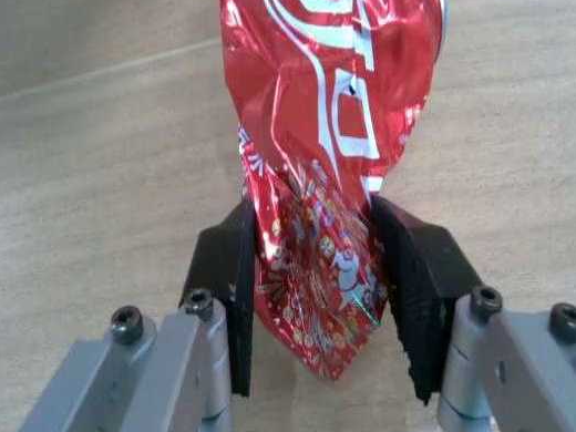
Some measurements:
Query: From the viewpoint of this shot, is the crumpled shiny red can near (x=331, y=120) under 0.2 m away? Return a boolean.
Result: True
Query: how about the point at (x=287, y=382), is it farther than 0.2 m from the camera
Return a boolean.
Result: False
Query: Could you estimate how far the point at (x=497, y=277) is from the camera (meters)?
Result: 0.130 m.
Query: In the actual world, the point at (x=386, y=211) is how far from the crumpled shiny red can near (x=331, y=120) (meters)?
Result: 0.030 m.
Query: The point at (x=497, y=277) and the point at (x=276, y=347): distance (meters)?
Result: 0.082 m.
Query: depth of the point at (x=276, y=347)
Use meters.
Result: 0.128 m.
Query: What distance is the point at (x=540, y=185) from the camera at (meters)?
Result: 0.138 m.
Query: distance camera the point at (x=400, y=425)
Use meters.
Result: 0.119 m.
